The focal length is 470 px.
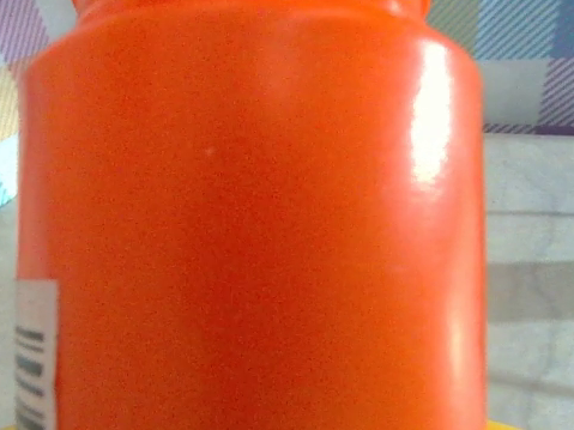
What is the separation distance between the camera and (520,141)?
24.09 inches

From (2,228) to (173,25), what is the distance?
0.647m

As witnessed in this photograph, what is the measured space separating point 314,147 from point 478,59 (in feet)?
2.269

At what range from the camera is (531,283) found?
39.9 centimetres

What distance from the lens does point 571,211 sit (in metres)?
0.479

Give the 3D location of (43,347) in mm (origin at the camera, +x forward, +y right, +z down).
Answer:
(49, -27, 15)

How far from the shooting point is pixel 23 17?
2.149 ft

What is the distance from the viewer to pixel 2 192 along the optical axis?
643 mm

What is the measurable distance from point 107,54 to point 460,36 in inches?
27.17

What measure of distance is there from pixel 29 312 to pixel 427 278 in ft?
0.146

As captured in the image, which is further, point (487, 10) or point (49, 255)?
point (487, 10)

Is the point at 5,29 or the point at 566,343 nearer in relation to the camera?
the point at 566,343

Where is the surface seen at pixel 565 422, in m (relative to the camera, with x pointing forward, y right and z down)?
(0.293, 0.171, 0.128)

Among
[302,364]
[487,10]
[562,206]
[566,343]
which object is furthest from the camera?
[487,10]

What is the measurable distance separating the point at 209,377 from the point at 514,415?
31.7cm

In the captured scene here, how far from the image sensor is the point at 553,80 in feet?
2.101

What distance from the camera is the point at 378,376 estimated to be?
4.7 cm

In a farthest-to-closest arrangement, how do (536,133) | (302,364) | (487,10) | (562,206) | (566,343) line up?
(536,133) → (487,10) → (562,206) → (566,343) → (302,364)

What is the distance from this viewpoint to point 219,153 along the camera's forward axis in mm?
46

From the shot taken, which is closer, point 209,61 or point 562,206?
point 209,61

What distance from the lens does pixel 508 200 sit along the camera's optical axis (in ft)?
1.658

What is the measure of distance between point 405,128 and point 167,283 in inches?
1.14

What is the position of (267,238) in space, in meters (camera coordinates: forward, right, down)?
(0.046, -0.002, 0.002)
